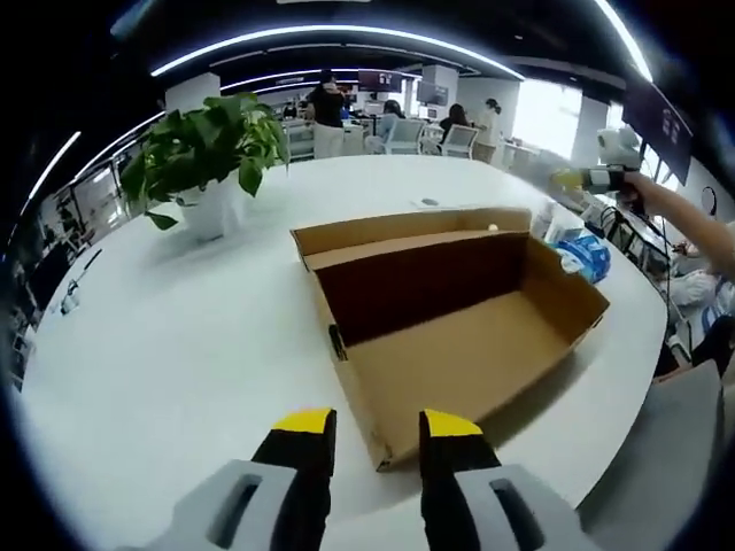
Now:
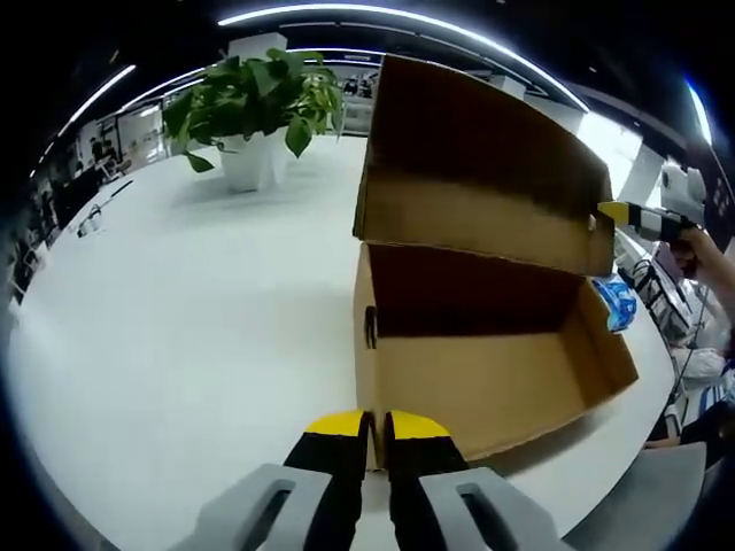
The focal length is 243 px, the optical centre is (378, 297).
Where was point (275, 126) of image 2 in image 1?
[226, 171]
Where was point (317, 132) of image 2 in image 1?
[267, 167]
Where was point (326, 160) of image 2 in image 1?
[283, 191]
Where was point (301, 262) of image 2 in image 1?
[279, 294]
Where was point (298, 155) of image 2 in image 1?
[253, 194]
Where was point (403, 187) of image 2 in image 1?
moved
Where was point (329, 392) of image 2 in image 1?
[332, 405]
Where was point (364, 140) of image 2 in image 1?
[312, 163]
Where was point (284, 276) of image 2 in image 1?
[267, 310]
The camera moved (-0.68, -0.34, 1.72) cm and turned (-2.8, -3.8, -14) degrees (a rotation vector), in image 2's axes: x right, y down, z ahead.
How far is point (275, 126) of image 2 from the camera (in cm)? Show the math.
In image 1: (226, 171)
Lens distortion: too large to triangulate
Depth: about 30.6 cm
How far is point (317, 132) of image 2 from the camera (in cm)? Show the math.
In image 1: (267, 167)
Lens distortion: too large to triangulate
Depth: about 41.7 cm
